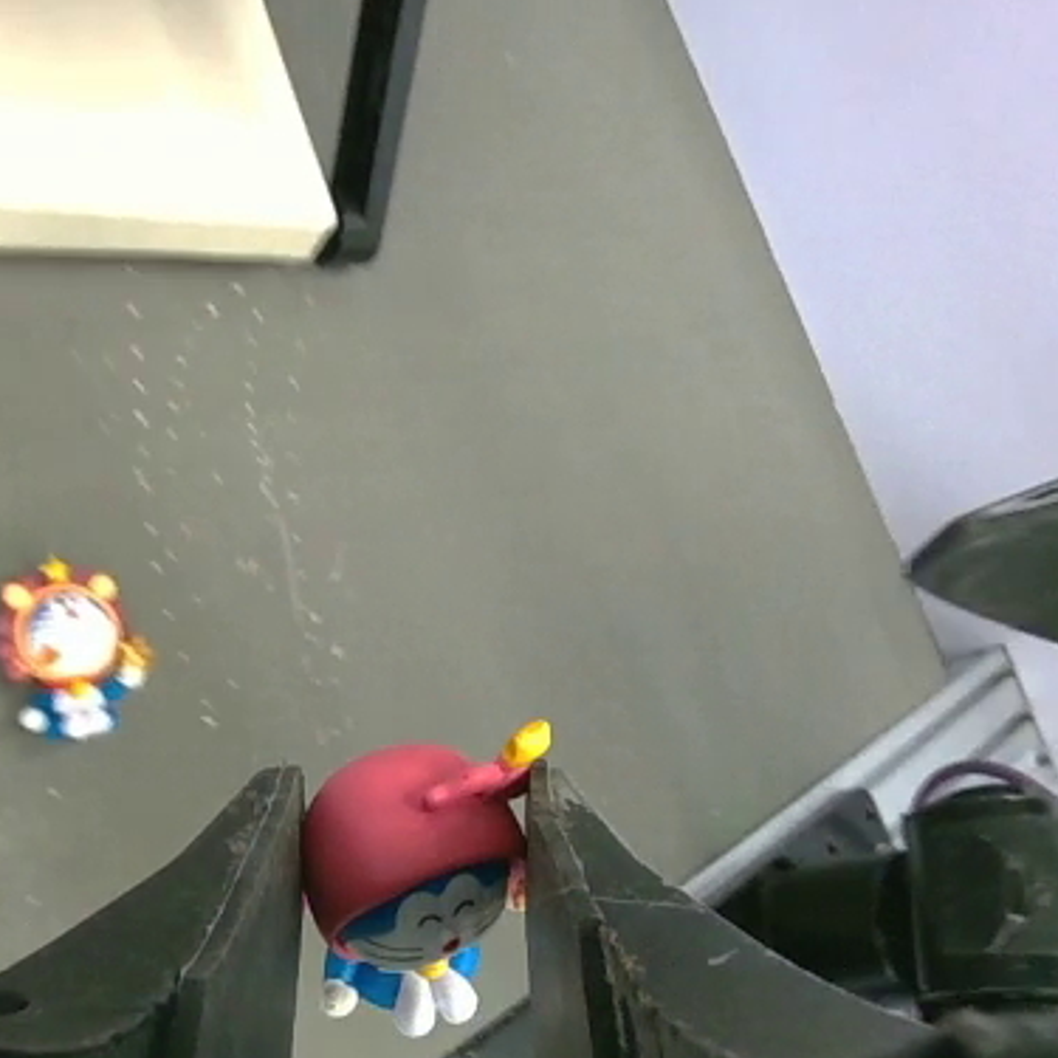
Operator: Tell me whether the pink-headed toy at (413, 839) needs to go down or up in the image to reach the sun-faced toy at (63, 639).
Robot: up
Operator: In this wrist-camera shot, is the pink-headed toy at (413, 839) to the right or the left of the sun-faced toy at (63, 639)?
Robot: right
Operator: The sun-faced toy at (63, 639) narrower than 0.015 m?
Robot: No.
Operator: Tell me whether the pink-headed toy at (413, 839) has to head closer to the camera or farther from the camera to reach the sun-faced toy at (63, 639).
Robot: farther
